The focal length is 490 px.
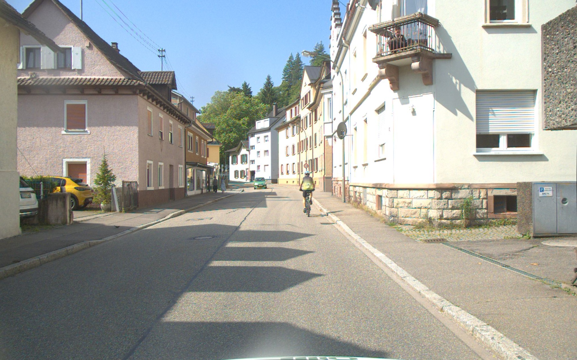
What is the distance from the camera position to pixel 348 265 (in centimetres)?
867

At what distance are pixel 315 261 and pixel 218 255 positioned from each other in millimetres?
1997

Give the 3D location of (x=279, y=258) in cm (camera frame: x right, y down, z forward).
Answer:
(-26, 149, 924)

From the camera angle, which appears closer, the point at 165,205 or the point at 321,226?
the point at 321,226

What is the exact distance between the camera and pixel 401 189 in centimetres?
1466

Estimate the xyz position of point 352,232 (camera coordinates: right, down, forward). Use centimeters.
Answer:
(164, 149, 1352)

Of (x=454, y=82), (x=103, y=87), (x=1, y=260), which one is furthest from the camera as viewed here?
(x=103, y=87)

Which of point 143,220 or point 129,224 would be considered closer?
point 129,224

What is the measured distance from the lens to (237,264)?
866 centimetres

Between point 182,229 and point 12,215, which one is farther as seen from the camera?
point 182,229

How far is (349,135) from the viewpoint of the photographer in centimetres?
2530

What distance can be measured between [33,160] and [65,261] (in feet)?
49.3

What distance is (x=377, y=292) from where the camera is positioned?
661 centimetres

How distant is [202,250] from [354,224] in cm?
611

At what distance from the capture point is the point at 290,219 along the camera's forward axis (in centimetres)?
1813

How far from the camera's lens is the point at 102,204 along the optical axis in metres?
21.4

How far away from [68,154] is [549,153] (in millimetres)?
20289

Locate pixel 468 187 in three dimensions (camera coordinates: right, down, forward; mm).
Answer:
(5001, 293, 13880)

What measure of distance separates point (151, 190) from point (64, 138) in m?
4.90

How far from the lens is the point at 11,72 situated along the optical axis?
489 inches

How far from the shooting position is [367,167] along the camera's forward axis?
20.6 m

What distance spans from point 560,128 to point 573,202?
5.45 metres

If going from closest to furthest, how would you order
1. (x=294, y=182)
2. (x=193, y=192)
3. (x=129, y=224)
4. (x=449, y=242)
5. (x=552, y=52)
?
(x=552, y=52), (x=449, y=242), (x=129, y=224), (x=193, y=192), (x=294, y=182)
